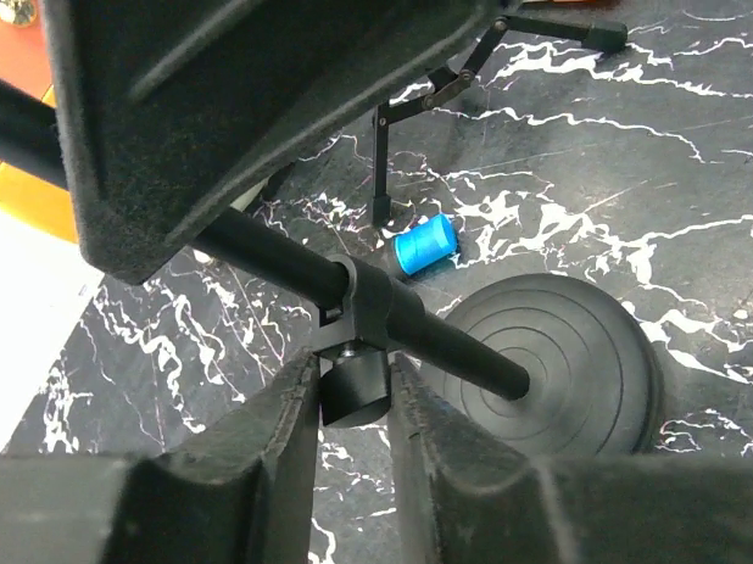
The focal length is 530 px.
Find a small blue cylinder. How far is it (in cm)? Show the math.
Pixel: (427, 244)
Endpoints: (397, 259), (452, 230)
Size in the image = sqrt((452 - 397)^2 + (259 - 230)^2) = 62 px
Actual size ≈ 3.6 cm
Distance = focal length * actual size / size in the image = 530 * 3.6 / 62 = 30.8 cm
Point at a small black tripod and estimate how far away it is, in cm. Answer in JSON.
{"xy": [598, 35], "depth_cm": 28.3}
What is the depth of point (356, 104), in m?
0.083
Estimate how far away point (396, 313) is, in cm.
14.5
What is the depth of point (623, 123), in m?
0.269
